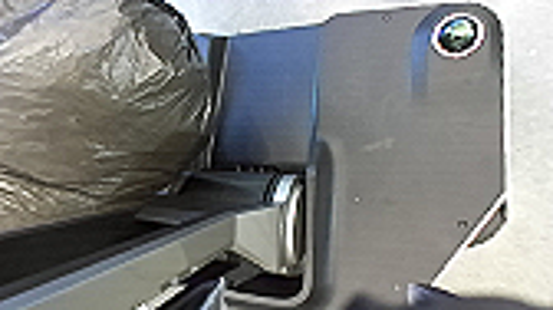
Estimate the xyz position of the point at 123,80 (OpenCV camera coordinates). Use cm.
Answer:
(-12.5, -6.1, 24.4)

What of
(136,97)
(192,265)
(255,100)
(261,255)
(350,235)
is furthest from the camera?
(255,100)

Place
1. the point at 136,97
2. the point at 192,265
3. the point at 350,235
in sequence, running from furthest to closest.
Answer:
the point at 350,235
the point at 136,97
the point at 192,265

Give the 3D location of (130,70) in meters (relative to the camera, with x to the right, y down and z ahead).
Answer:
(-0.120, -0.069, 0.246)

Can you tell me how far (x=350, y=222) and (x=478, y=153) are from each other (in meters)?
0.17

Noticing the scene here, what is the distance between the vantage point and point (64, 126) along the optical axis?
237 mm

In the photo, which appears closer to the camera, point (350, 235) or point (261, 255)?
point (261, 255)

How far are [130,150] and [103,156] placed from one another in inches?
0.85

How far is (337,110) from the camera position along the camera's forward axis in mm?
401

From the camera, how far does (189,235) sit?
21.5cm

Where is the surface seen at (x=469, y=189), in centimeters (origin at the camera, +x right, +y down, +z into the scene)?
(22.7, 4.1, 34.9)

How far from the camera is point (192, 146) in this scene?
1.027 ft

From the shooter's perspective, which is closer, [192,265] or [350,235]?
[192,265]

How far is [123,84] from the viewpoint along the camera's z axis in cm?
24.4

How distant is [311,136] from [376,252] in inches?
6.76

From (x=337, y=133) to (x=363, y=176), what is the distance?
0.216 feet

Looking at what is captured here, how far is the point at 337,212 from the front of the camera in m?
0.39

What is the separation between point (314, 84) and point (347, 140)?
9.2cm

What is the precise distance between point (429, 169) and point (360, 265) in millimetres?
147

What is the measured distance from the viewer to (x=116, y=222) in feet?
0.86

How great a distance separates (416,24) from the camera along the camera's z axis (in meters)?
0.37

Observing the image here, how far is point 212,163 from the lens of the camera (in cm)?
48.3

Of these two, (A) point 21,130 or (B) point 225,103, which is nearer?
(A) point 21,130
